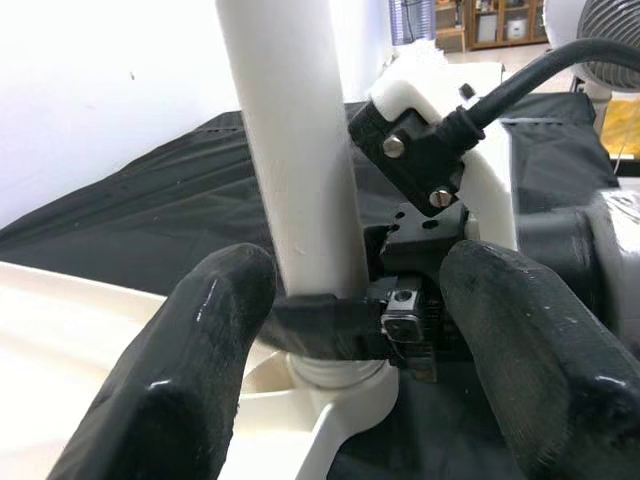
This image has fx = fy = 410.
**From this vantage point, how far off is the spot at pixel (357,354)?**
6.1 inches

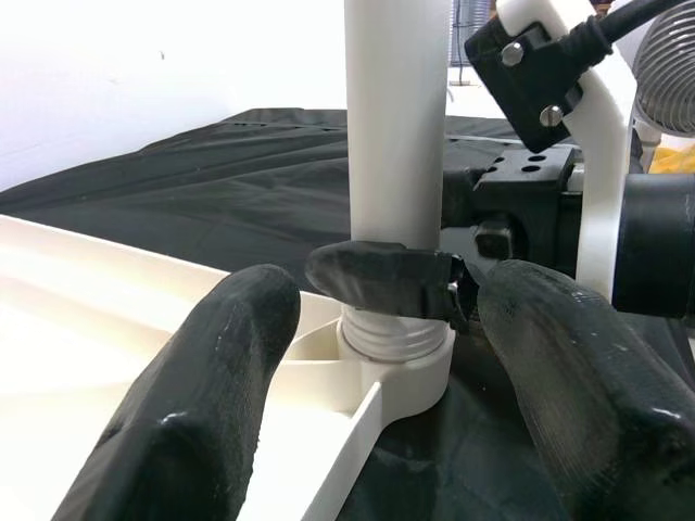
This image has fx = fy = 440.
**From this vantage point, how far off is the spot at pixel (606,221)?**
4.8 inches

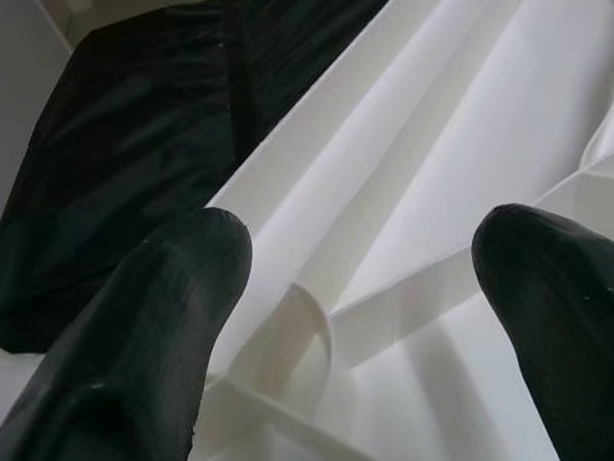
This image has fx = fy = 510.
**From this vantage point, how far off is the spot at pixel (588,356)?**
2.6 inches

